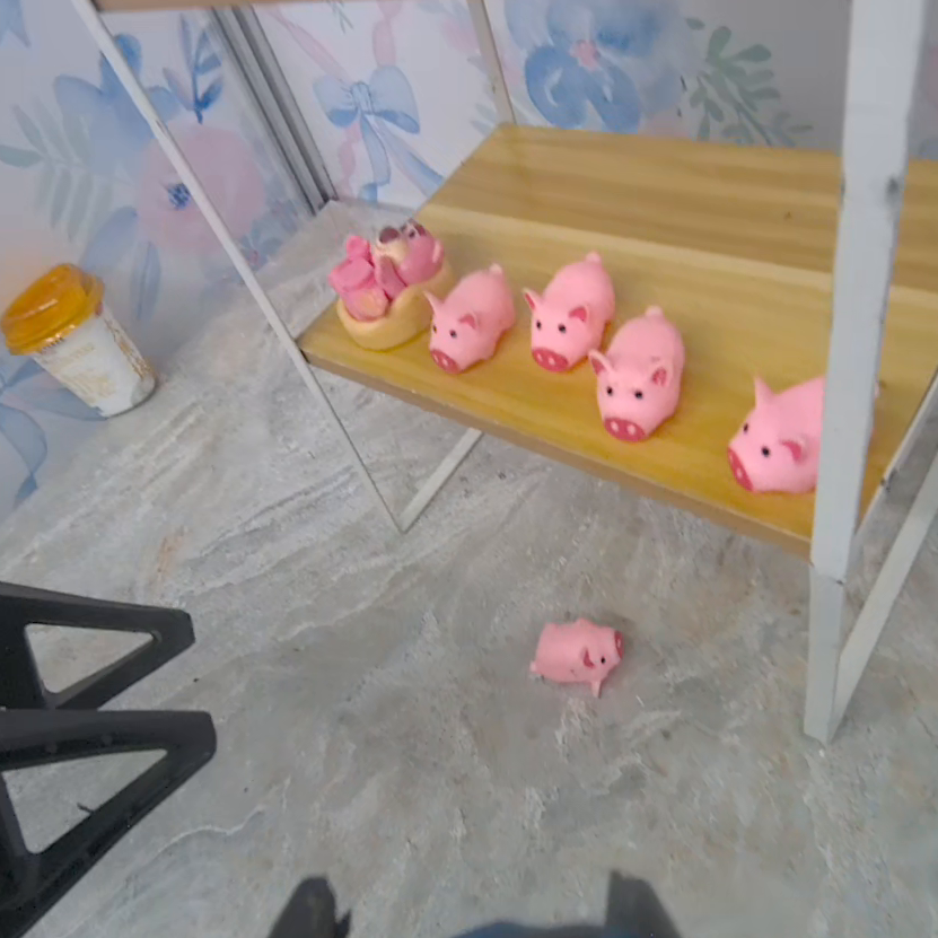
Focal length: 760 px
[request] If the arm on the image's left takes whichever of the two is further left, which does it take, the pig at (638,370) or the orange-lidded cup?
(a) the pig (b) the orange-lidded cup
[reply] (b) the orange-lidded cup
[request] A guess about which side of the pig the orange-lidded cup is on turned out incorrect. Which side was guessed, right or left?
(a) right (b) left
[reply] (a) right
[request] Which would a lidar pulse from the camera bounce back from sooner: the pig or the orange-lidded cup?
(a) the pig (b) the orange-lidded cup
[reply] (a) the pig
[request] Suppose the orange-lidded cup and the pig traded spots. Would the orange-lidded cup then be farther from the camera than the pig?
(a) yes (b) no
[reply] (b) no
